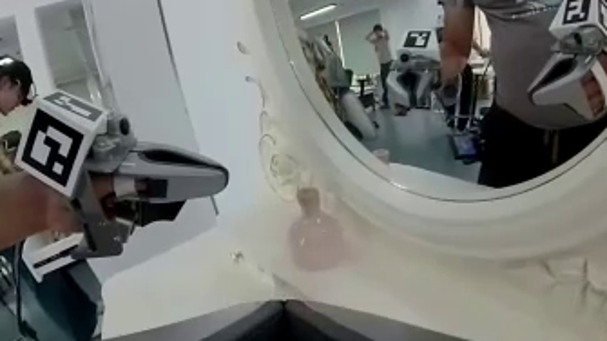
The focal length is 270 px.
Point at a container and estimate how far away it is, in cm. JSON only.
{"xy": [319, 233], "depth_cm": 36.7}
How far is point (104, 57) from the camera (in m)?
0.88
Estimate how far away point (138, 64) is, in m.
0.96
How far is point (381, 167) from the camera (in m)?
0.36
